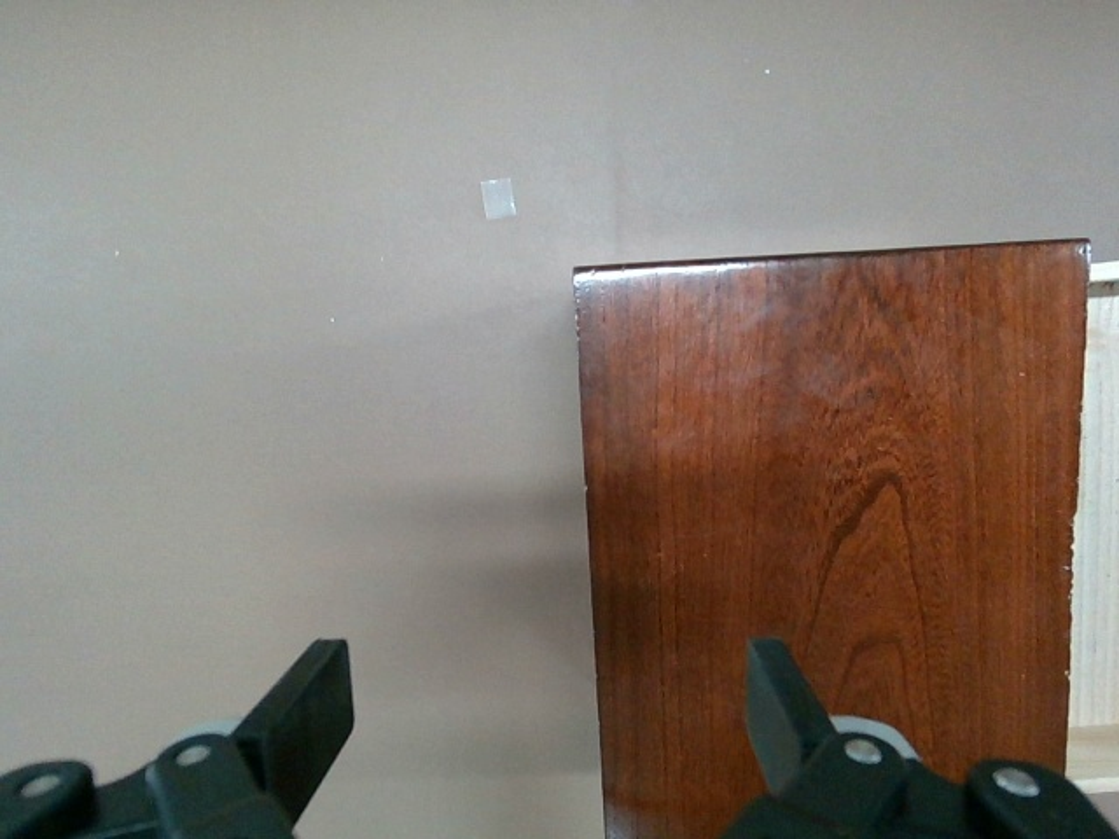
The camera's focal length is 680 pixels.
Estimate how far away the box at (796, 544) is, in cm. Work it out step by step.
Actual span ≈ 25.3 cm
Opposite edges: (590, 556), (1072, 528)
Apparent span = √((1072 - 590)² + (556 - 528)²) = 483 px
Distance from the camera = focal length · actual span / apparent span = 680 · 25.3 / 483 = 35.6 cm
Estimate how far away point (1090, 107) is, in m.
0.515
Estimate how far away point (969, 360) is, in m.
0.341
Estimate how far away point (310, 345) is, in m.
0.556
